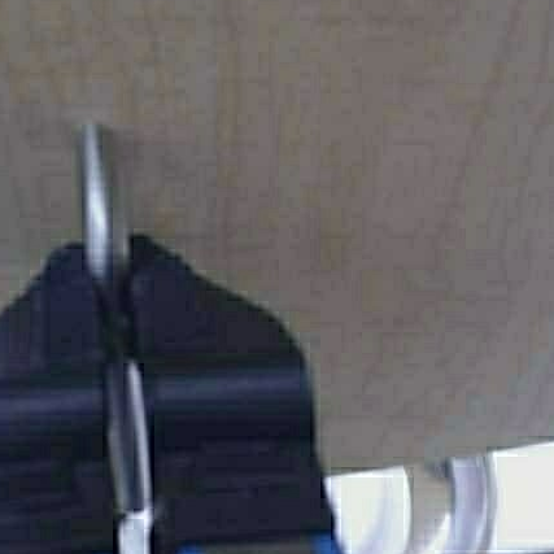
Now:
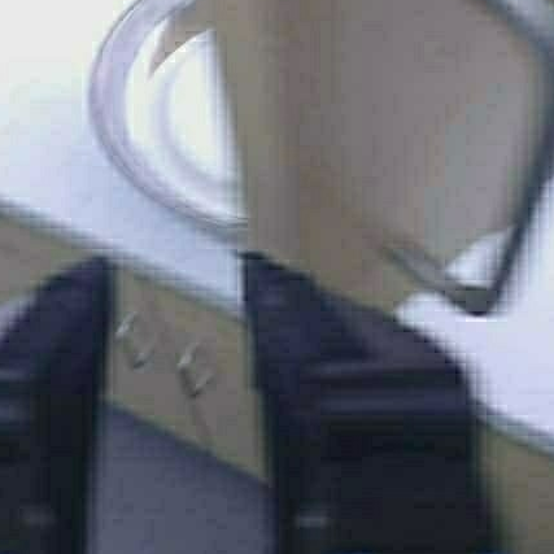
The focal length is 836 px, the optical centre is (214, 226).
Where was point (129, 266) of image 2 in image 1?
out of view
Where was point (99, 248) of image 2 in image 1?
out of view
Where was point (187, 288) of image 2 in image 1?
out of view
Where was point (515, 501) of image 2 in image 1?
out of view
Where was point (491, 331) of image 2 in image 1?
out of view
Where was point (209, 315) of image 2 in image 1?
out of view
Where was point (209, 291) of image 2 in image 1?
out of view
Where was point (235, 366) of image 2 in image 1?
out of view
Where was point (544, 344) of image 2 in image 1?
out of view
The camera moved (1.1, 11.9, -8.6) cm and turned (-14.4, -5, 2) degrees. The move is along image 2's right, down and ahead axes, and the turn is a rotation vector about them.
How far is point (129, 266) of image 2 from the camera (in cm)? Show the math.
Same point in image 1: out of view, so can't triangulate
Depth ≈ 63.8 cm
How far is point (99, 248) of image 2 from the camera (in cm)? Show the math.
Same point in image 1: out of view, so can't triangulate
Depth ≈ 65.3 cm
